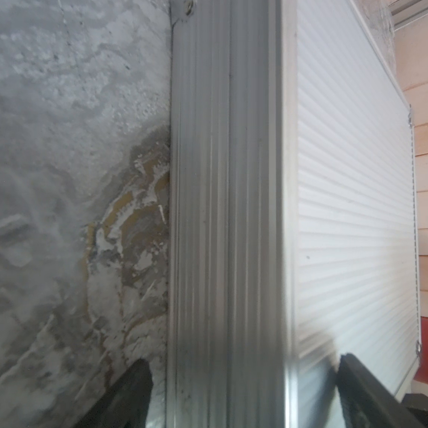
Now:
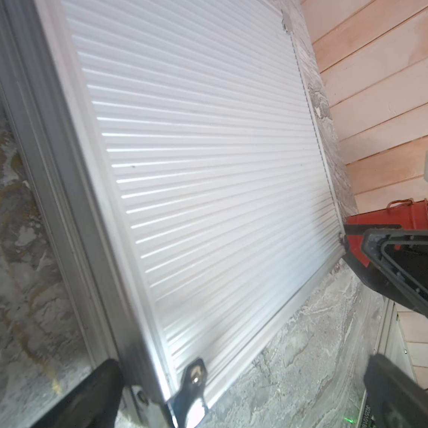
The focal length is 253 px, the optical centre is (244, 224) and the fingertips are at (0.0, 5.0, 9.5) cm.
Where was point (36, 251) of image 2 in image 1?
[147, 279]
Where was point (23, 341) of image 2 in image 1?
[107, 376]
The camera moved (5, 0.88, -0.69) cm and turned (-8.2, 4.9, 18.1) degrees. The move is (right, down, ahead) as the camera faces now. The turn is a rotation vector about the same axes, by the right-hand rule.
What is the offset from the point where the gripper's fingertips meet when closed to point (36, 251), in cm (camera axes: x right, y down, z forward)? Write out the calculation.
Same point in image 1: (147, 279)
Lens distortion: small
With the camera's turn undone = (147, 279) rotated by (8.2, -4.9, -18.1) degrees = (142, 274)
Shift in x = 142 − 36 = 106 px
Pixels from centre = 142 − 244 = -102 px
Depth = (focal length × move right − pixels from centre × move ahead) ÷ shift = (253 × 5 − (-102) × (-0.69)) ÷ 106 = (1265 − 70.38) ÷ 106 = 1194.62 ÷ 106 = 11.3 cm
Right of the camera = (x − centre x) × depth ÷ focal length = (36 − 244) × 11.3 ÷ 253 = -9.3 cm
Down from the camera = (y − centre y) × depth ÷ focal length = (251 − 224) × 11.3 ÷ 253 = 1.2 cm
Offset = (right, down, depth) − fingertips = (-9.3, 1.2, 11.3) − (0.0, 5.0, 9.5) = (-9.3, -3.8, 1.8) cm
Is that point where the fingertips would close? no
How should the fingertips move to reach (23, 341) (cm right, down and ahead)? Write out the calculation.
Same point in image 1: (107, 376)
Lens distortion: small
With the camera's turn undone = (107, 376) rotated by (8.2, -4.9, -18.1) degrees = (138, 371)
Shift in x = 138 − 23 = 115 px
Pixels from centre = 138 − 244 = -106 px
Depth = (focal length × move right − pixels from centre × move ahead) ÷ shift = (253 × 5 − (-106) × (-0.69)) ÷ 115 = (1265 − 73.14) ÷ 115 = 1191.86 ÷ 115 = 10.4 cm
Right of the camera ≈ -9.2 cm
Down from the camera ≈ 4.5 cm
Offset = (right, down, depth) − fingertips = (-9.2, 4.5, 10.4) − (0.0, 5.0, 9.5) = (-9.2, -0.5, 0.9) cm
Is that point where the fingertips would close? no
